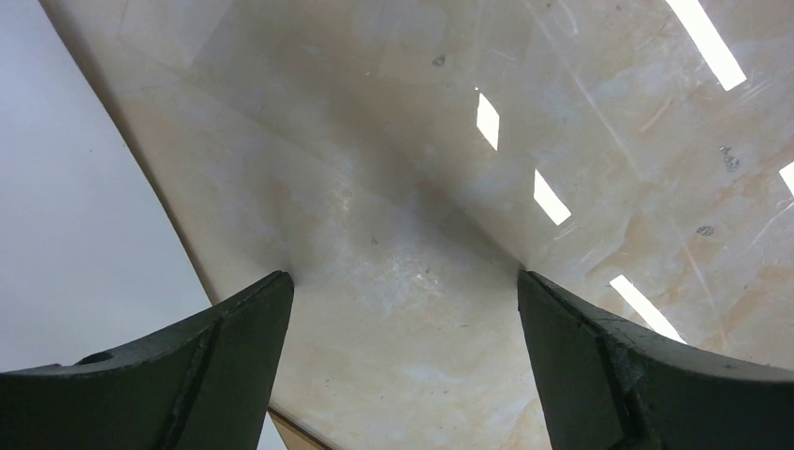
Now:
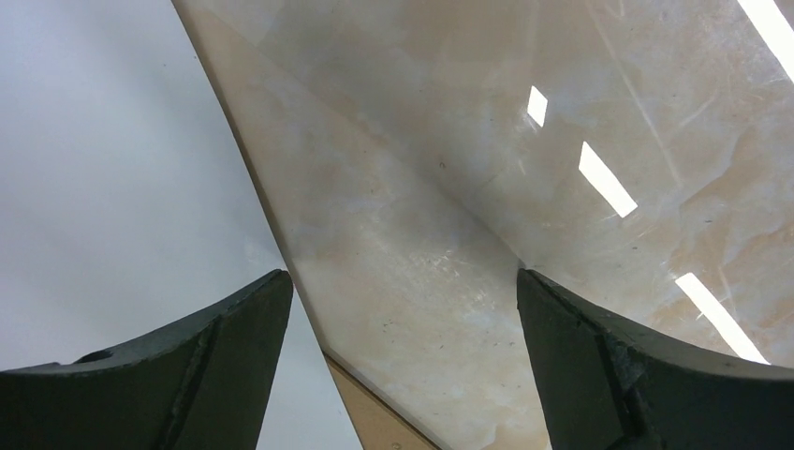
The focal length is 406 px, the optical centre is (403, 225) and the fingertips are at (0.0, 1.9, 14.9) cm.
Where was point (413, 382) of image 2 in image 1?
[356, 429]
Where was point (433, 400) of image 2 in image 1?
[376, 443]
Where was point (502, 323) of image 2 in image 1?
[436, 376]
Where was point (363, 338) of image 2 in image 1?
[307, 393]
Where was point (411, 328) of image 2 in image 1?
[352, 383]
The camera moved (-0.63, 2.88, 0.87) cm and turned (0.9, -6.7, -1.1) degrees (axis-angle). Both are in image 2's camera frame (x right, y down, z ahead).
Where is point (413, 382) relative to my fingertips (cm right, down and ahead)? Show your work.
Same point in image 1: (356, 429)
Lens distortion: small
With the camera's turn undone = (356, 429) rotated by (-0.9, 6.7, 1.1) degrees = (400, 435)
Parallax in y = 435 - 382 = 53 px
Pixels from centre = 435 - 225 = 210 px
Depth = (focal length * move down - pixels from centre * move ahead) / parallax = (406 * 2.88 - 210 * 0.87) / 53 = (1169.28 - 182.7) / 53 = 986.58 / 53 = 18.6 cm
Right of the camera = (x - centre x) * depth / focal length = (413 - 403) * 18.6 / 406 = 0.5 cm
Down from the camera = (y - centre y) * depth / focal length = (382 - 225) * 18.6 / 406 = 7.2 cm
Offset = (right, down, depth) - fingertips = (0.5, 7.2, 18.6) - (0.0, 1.9, 14.9) = (0.5, 5.3, 3.7) cm
Would closing now pinch that exact spot? no
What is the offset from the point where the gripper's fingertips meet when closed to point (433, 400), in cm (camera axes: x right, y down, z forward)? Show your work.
Same point in image 1: (376, 443)
Lens distortion: small
With the camera's turn undone = (376, 443) rotated by (-0.9, 6.7, 1.1) degrees = (419, 451)
Parallax in y = 451 - 400 = 51 px
Pixels from centre = 451 - 225 = 226 px
Depth = (focal length * move down - pixels from centre * move ahead) / parallax = (406 * 2.88 - 226 * 0.87) / 51 = (1169.28 - 196.62) / 51 = 972.66 / 51 = 19.1 cm
Right of the camera = (x - centre x) * depth / focal length = (433 - 403) * 19.1 / 406 = 1.4 cm
Down from the camera = (y - centre y) * depth / focal length = (400 - 225) * 19.1 / 406 = 8.2 cm
Offset = (right, down, depth) - fingertips = (1.4, 8.2, 19.1) - (0.0, 1.9, 14.9) = (1.4, 6.3, 4.2) cm
Would closing now pinch that exact spot? no
